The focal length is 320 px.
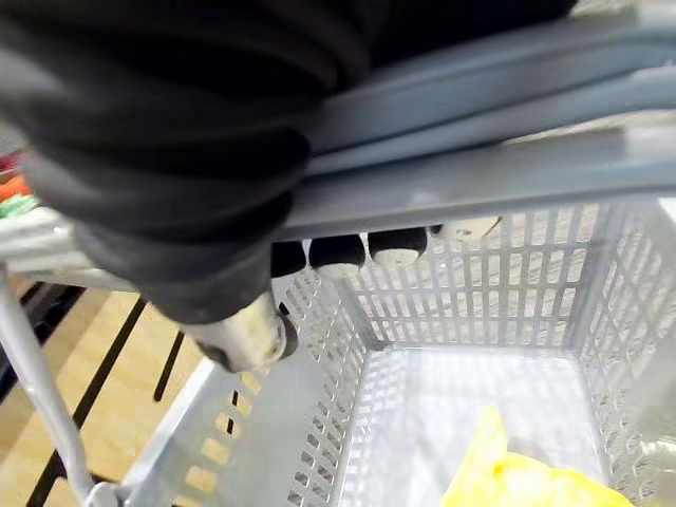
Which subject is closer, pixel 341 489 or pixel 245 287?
pixel 245 287

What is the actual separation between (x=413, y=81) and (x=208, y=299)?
57 mm

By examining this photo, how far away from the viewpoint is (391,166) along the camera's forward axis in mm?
69

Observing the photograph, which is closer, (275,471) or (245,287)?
(245,287)

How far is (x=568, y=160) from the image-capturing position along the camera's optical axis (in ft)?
0.189

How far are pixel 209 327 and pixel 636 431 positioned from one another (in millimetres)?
260

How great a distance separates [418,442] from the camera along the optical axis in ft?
0.978

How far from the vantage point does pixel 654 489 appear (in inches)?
6.65

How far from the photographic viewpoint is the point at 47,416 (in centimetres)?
11.2

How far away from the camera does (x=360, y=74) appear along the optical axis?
53 mm

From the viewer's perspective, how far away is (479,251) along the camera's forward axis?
266 millimetres

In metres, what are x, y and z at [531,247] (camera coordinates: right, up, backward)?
(0.158, 0.014, -0.249)

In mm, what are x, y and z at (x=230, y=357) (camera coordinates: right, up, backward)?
(-27, -25, -89)

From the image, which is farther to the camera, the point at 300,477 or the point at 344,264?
the point at 300,477

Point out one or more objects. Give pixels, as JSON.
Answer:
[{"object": "cabbage", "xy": [519, 475]}]

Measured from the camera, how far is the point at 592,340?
0.838 ft

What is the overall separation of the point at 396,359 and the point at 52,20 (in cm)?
36.7

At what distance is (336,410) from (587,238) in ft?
0.826
